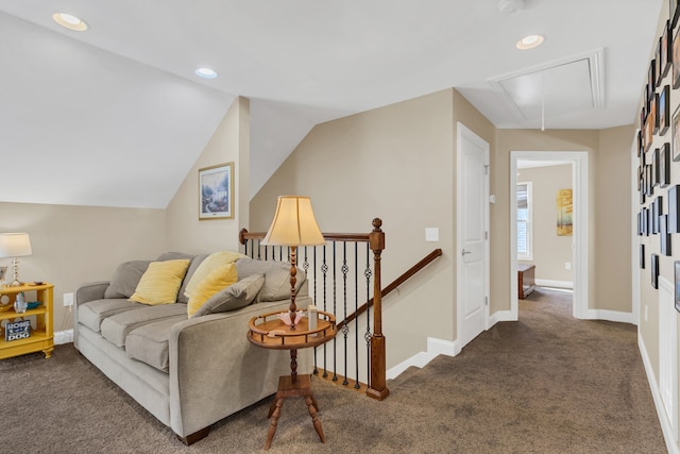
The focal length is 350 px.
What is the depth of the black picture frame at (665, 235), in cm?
183.4
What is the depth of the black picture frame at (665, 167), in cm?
175.7
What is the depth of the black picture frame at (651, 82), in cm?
225.2
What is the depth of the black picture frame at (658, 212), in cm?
210.4
